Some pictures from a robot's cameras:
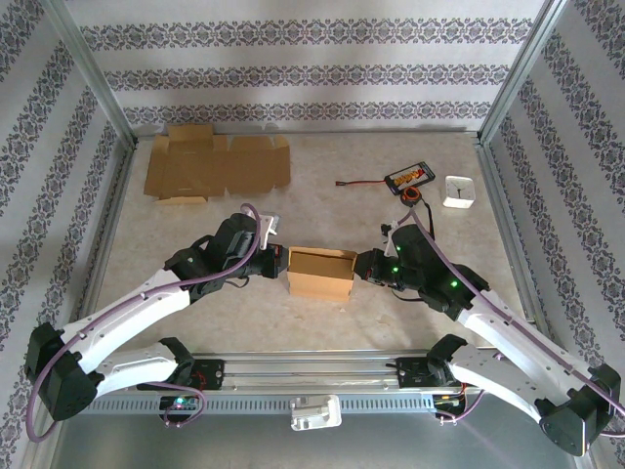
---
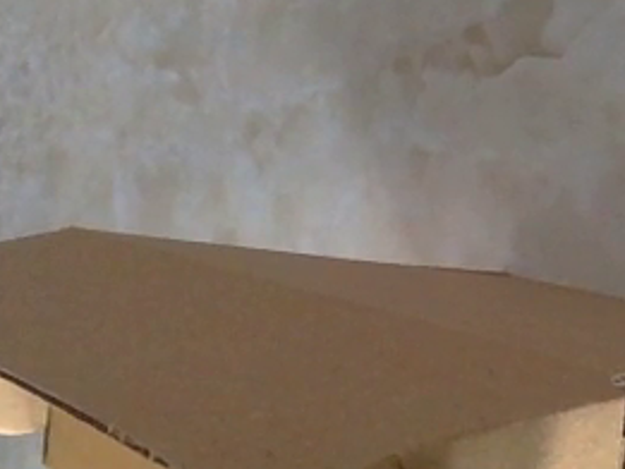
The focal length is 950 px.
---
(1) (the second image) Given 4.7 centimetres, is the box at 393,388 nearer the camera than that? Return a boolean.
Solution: False
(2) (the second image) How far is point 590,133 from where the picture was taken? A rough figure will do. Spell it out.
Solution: Twenty-nine centimetres
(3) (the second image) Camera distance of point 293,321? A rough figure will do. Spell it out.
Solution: Thirteen centimetres
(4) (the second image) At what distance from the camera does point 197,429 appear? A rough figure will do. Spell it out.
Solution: Nine centimetres
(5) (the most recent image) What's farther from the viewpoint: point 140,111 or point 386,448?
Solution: Point 140,111
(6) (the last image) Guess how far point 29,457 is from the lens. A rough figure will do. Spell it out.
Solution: Fifty-nine centimetres
